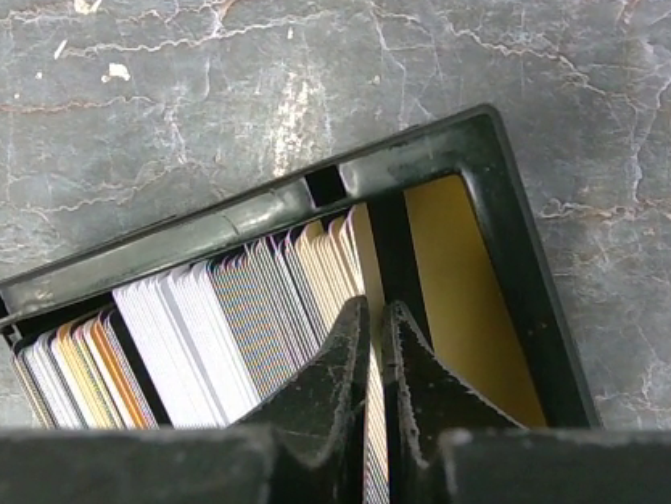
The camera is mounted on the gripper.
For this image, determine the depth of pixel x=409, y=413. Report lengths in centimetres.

8.3 cm

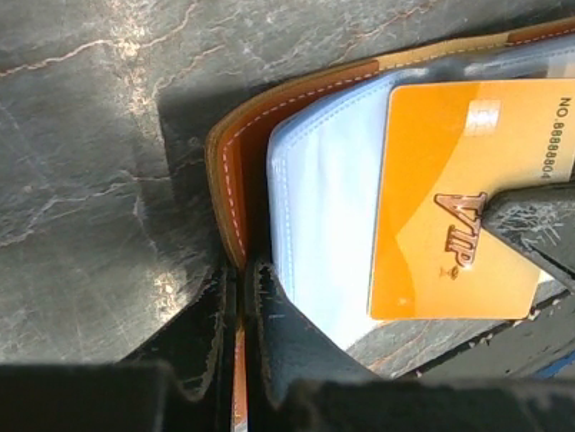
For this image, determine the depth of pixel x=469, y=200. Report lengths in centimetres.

17.2 cm

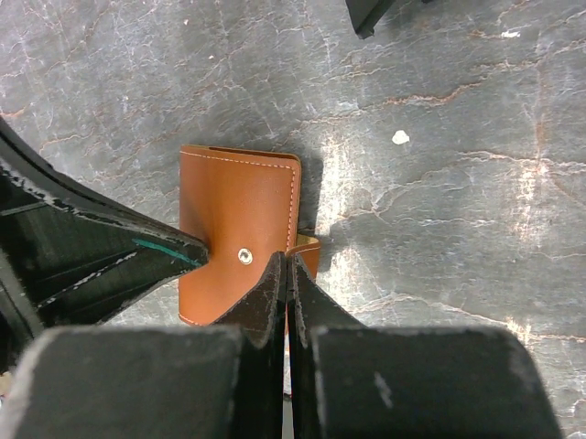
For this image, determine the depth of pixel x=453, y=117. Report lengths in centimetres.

15.2 cm

